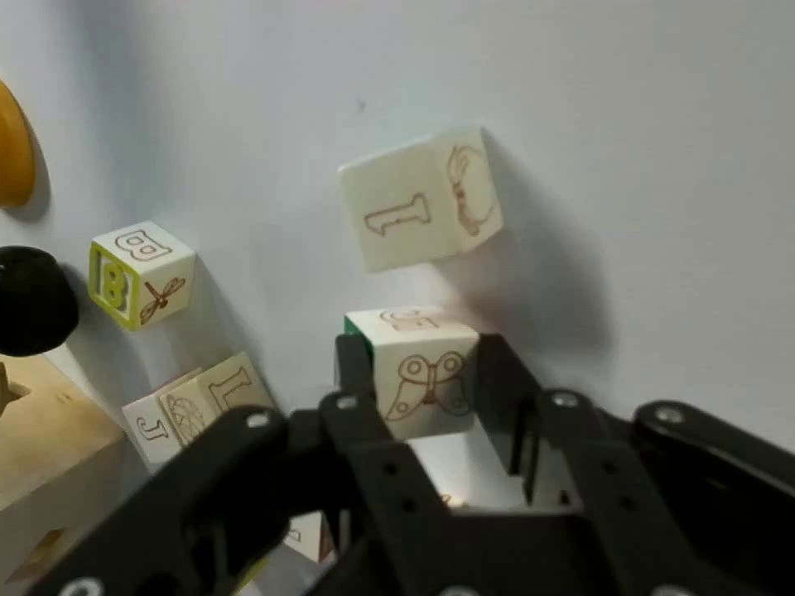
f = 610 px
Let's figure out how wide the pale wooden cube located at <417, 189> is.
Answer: about 0.040 meters
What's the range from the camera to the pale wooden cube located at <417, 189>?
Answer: about 0.153 meters
